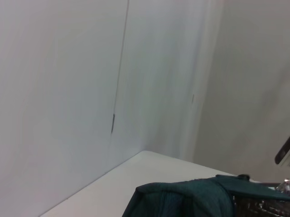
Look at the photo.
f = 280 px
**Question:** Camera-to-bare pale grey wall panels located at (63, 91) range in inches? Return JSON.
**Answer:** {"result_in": 16.6}

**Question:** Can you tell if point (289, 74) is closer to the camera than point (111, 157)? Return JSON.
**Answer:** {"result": false}

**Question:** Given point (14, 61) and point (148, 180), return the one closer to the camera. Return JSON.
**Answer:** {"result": "point (14, 61)"}

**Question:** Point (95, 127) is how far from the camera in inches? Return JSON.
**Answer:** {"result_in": 20.9}

